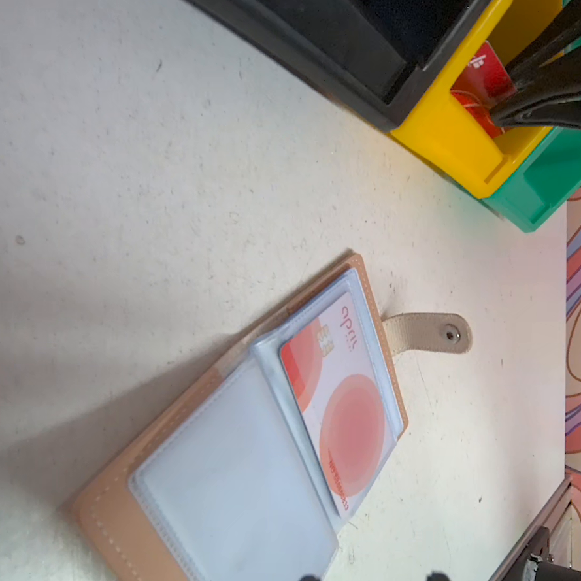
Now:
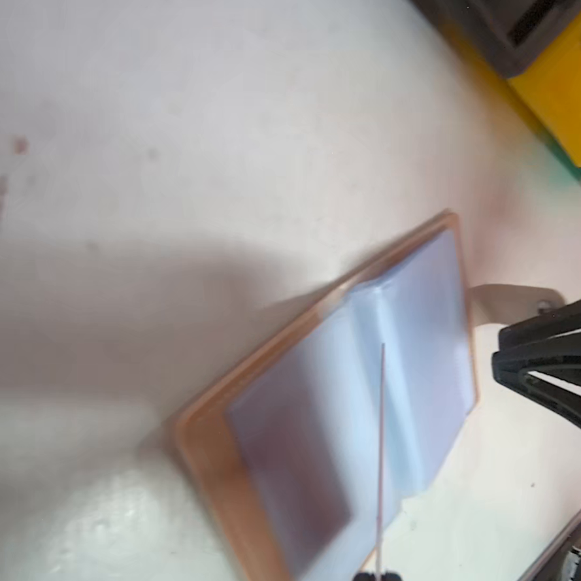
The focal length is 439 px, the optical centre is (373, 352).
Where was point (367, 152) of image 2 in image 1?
[257, 210]
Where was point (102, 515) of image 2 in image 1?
out of view
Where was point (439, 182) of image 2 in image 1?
[340, 228]
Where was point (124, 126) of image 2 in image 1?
out of view
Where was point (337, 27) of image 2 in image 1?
[212, 102]
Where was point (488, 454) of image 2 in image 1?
[426, 477]
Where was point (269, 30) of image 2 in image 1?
[139, 113]
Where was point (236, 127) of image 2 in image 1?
[111, 204]
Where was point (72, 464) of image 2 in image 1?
out of view
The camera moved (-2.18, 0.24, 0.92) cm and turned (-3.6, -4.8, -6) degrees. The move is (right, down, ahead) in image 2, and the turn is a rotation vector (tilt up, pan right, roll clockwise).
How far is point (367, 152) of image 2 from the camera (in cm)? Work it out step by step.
Match in image 1: (257, 210)
Lens distortion: small, but non-square pixels can throw off triangulation
Depth: about 15.7 cm
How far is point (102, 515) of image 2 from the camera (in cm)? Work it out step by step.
Match in image 1: out of view, so can't triangulate
Depth: about 10.5 cm
